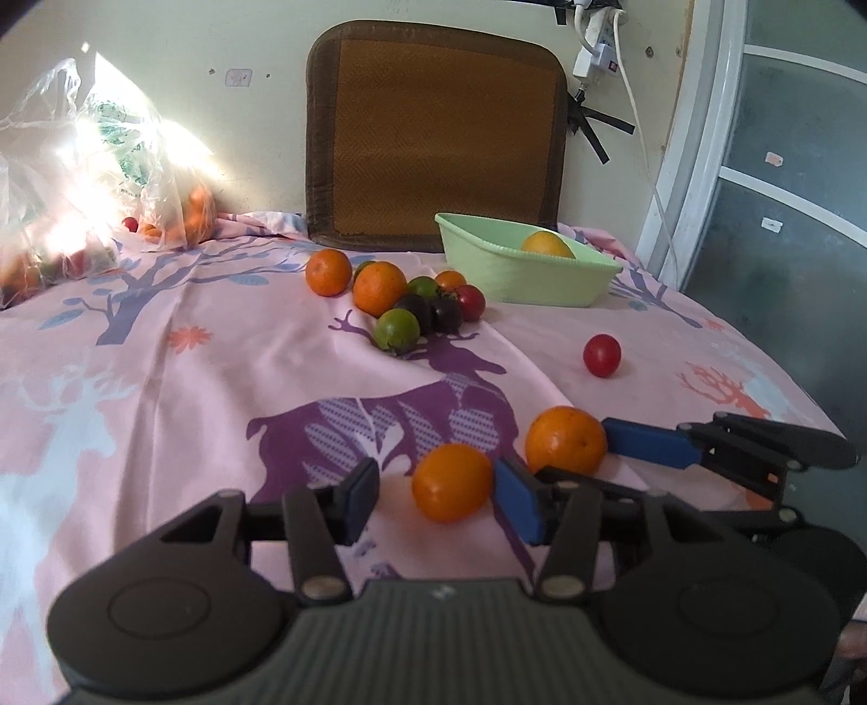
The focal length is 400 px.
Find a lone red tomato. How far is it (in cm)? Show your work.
Position in the image: (602, 356)
Edge pixels: (595, 376), (608, 334)
Span in pixels = sqrt((608 - 595)**2 + (376 - 334)**2) = 44 px
True span ~ 3.2 cm
Depth = focal length * true span / span in pixels = 400 * 3.2 / 44 = 29.1 cm
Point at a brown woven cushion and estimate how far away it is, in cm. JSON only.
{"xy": [438, 141], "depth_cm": 49.1}
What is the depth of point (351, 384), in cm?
21.9
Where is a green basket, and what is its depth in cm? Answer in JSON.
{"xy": [520, 271], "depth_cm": 34.5}
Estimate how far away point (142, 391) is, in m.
0.173
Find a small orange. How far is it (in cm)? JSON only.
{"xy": [452, 482], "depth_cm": 14.5}
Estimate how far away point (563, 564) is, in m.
0.064
